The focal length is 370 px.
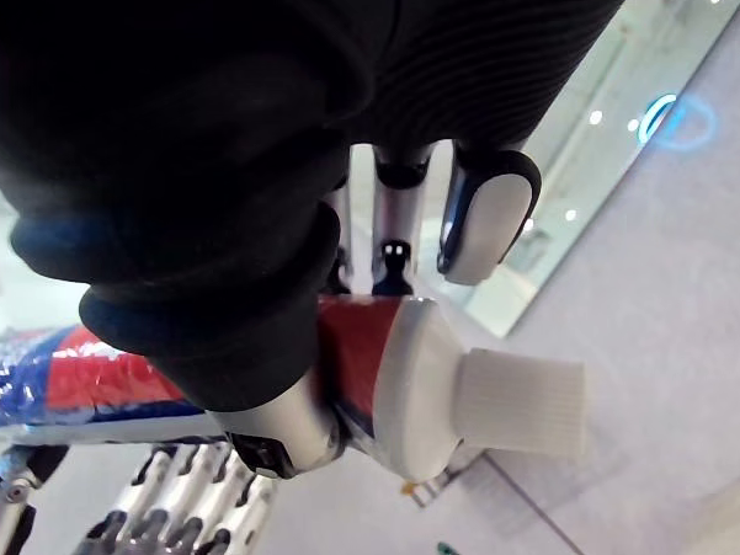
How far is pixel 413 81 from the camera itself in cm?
6.4

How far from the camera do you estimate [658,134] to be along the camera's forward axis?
1.444 feet

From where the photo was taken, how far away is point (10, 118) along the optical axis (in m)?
0.037

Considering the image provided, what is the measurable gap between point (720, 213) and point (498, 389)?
47.1 cm

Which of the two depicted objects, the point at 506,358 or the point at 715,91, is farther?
the point at 715,91

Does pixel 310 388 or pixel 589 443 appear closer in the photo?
pixel 310 388

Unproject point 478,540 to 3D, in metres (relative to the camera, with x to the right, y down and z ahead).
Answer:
(0.234, 0.568, 0.788)

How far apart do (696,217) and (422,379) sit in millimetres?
492

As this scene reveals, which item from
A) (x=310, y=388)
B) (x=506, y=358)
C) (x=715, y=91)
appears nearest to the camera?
(x=310, y=388)

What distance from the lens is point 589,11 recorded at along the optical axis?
54 millimetres

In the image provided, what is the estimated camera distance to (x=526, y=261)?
581 millimetres

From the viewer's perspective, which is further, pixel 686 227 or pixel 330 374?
pixel 686 227

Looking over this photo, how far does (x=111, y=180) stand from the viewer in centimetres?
4.3

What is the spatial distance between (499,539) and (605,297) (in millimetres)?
558

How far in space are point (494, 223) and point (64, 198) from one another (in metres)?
0.096

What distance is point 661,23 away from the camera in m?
0.414

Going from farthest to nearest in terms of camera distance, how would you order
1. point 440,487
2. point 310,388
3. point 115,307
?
1. point 440,487
2. point 310,388
3. point 115,307

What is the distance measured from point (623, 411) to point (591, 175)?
328 mm

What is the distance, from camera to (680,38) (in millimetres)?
406

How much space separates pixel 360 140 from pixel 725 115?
50.7 cm

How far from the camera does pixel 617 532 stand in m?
0.558

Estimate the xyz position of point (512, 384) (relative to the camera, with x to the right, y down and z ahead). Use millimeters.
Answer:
(41, 31, 106)

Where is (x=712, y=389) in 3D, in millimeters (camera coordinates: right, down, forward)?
(406, 133, 443)
